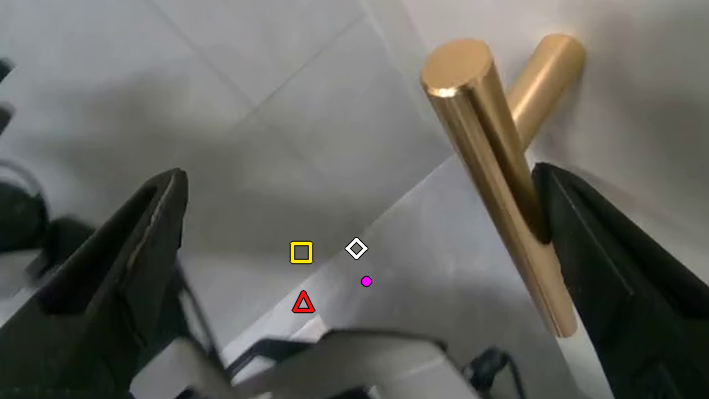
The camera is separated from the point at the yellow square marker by 102.7 centimeters.
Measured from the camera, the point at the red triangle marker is 115.7 centimeters away.
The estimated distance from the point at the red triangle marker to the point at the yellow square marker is 19.0 centimeters.
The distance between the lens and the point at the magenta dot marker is 107.0 centimeters.
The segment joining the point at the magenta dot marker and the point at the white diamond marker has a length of 8.7 centimeters.
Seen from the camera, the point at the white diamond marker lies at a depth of 111.3 centimeters.
